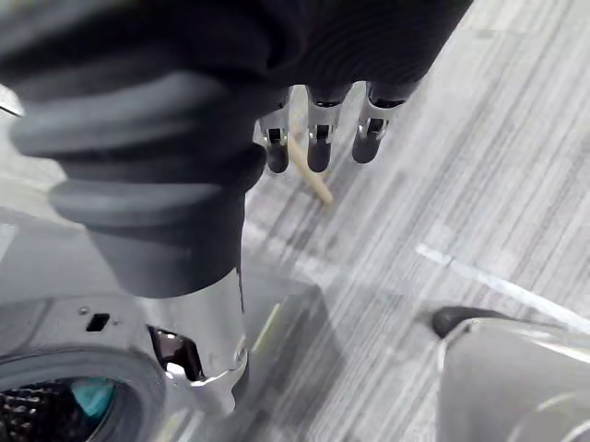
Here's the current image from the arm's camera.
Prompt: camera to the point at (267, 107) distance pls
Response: 61 mm.

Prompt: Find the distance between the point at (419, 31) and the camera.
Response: 65 mm.

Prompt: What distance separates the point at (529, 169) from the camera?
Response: 516 mm.

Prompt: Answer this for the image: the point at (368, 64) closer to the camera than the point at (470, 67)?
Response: Yes.

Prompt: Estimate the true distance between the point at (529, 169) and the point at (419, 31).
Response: 620 mm.

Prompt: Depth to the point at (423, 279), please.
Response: 538 mm.

